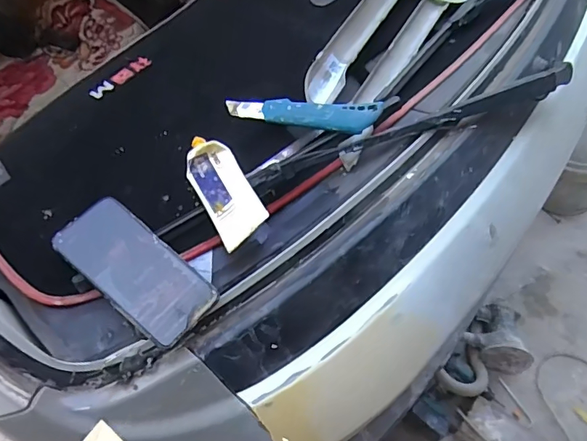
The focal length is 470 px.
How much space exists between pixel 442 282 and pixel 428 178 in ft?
0.448

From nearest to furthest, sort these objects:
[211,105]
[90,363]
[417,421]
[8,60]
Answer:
[90,363] → [211,105] → [8,60] → [417,421]

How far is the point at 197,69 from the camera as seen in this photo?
608mm

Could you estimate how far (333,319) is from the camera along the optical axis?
542mm

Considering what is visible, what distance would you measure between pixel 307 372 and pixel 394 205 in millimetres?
219

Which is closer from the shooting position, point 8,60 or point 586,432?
point 8,60

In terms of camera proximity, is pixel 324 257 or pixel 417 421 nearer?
pixel 324 257

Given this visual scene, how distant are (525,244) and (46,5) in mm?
1583

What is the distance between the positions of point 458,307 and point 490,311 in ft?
2.919

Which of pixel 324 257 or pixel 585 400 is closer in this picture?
pixel 324 257

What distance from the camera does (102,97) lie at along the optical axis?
0.596 metres

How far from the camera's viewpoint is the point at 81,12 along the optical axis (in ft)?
3.596

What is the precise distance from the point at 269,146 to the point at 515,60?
1.347 ft

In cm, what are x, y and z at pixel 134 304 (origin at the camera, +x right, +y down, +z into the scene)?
(-15.2, 8.1, 45.1)

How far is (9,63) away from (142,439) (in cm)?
100.6

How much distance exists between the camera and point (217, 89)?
0.592 m

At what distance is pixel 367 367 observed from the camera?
568 millimetres

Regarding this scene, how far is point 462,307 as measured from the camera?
2.168ft

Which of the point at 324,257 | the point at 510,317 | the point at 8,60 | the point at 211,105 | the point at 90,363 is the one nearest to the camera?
the point at 90,363

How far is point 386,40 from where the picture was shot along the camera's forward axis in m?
0.671

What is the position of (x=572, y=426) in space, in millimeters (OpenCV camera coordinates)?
(785, 577, 1320)

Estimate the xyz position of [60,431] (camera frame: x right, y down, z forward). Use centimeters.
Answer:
(-20.4, 18.4, 41.1)

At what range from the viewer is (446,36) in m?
0.694
